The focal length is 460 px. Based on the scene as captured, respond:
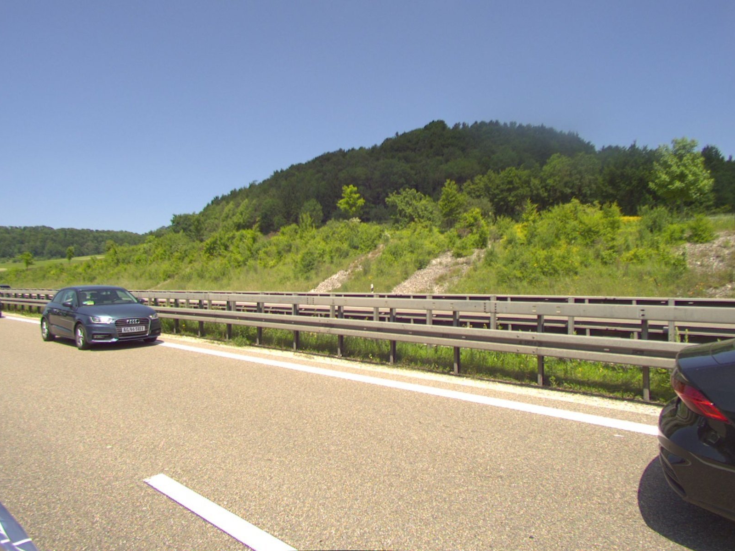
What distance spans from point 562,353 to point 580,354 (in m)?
0.21

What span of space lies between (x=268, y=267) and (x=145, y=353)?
44263 mm

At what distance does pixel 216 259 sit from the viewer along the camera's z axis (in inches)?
2529

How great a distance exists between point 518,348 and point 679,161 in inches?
1324

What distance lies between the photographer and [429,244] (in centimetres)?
4372

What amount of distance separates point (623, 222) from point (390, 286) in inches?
702

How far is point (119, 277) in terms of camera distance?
7329cm

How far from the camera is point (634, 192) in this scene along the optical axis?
71919mm

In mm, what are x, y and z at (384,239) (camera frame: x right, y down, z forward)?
(1562, -3334, 44460)

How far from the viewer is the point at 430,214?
66873 millimetres

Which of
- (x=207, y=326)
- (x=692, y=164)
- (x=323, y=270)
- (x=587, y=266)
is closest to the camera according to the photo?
(x=207, y=326)

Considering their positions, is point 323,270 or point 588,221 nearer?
point 588,221

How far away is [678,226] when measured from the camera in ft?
97.7

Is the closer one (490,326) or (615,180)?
(490,326)

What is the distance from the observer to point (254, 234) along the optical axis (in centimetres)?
5958

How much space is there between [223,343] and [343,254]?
3582 cm

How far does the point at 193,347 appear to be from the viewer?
10.4 meters

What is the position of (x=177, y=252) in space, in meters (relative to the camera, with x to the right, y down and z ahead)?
(-30.60, -3.65, 72.27)

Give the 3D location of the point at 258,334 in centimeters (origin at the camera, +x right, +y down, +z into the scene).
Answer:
(-262, 138, 1088)

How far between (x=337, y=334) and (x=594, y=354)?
14.6ft

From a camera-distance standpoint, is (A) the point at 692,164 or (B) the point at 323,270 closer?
(A) the point at 692,164

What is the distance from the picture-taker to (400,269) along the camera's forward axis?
39661 millimetres

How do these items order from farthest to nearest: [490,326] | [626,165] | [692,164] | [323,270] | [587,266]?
1. [626,165]
2. [323,270]
3. [692,164]
4. [587,266]
5. [490,326]
